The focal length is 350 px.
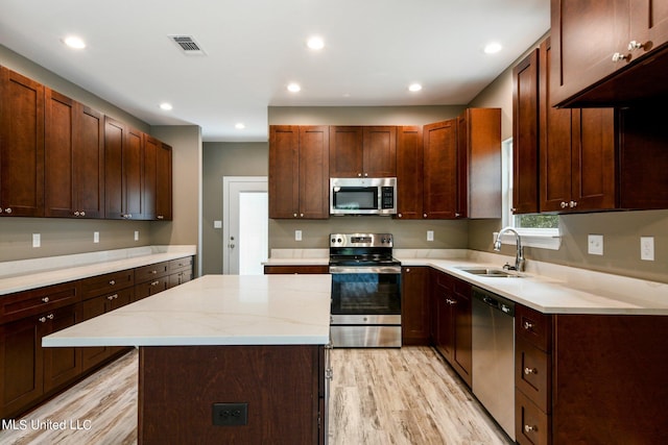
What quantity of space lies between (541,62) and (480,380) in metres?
2.10

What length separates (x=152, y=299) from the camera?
1658mm

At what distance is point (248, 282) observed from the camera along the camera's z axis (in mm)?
2152

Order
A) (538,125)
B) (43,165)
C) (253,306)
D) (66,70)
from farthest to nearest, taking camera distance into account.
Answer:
(66,70), (43,165), (538,125), (253,306)

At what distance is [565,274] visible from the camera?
2.31m

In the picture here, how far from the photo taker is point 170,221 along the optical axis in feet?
16.0

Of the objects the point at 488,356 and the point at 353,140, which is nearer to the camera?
the point at 488,356

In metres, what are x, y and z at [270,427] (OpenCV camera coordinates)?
(-0.22, 0.72, 1.21)

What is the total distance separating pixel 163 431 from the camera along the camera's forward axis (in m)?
1.21

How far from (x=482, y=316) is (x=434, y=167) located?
1950 mm

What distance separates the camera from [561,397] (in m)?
1.59

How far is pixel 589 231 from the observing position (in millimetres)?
2133

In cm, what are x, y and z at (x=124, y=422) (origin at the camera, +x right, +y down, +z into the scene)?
(-136, 130, 224)

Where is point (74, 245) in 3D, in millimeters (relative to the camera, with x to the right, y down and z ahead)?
(-2604, 231, 3467)

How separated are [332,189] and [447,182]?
125cm

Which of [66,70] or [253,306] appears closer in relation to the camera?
[253,306]

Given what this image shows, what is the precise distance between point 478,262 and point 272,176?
2.47 m

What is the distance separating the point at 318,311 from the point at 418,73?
8.89ft

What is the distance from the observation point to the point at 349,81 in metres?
3.48

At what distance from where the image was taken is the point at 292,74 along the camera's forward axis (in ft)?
10.9

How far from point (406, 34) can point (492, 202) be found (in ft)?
5.70

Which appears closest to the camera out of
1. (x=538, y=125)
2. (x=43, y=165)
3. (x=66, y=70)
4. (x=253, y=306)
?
(x=253, y=306)
